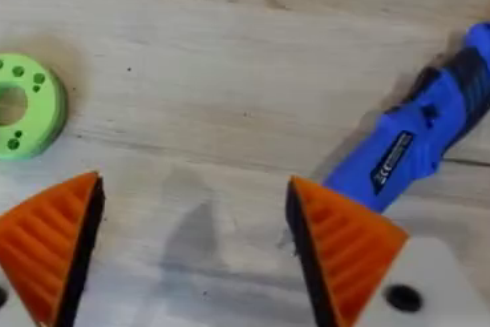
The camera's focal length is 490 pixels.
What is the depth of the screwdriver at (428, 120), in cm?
34.4
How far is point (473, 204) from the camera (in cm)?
37.4
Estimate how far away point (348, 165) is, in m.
0.35
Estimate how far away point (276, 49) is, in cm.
40.1
